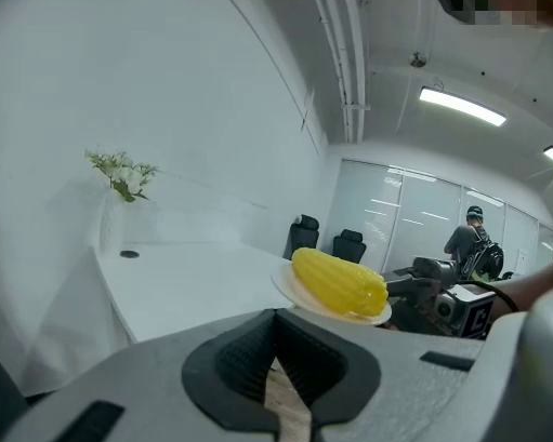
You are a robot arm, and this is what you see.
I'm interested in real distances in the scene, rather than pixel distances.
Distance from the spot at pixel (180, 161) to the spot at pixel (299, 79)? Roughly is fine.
About 158 centimetres
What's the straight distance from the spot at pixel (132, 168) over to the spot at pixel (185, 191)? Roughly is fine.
About 35 centimetres
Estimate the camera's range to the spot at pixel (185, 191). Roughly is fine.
About 73 centimetres
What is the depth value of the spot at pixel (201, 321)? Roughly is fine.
About 28 centimetres
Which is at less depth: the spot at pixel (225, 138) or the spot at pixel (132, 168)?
The spot at pixel (132, 168)
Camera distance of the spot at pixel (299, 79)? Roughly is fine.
About 142 centimetres
